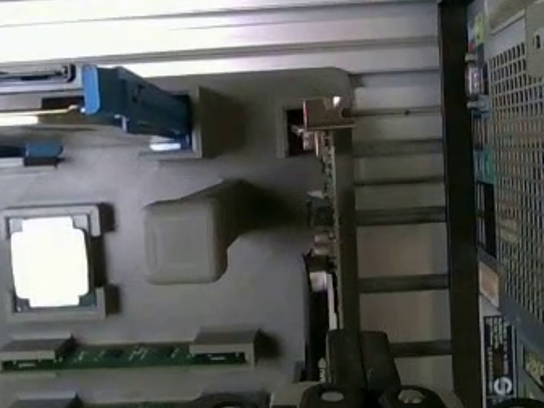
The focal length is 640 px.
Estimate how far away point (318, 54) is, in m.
0.368
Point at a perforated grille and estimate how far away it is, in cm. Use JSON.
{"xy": [523, 99], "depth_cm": 25.6}
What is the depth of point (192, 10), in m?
0.370
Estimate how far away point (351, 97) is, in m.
0.369
